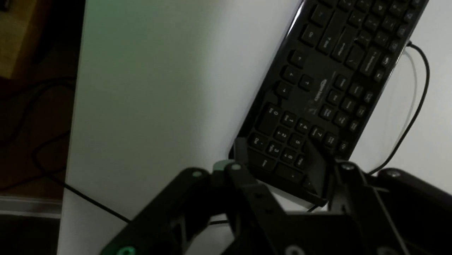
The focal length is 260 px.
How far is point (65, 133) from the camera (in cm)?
104.1
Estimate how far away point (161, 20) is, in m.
0.268
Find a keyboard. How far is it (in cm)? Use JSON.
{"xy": [346, 41], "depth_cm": 29.3}
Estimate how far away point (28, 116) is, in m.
1.004
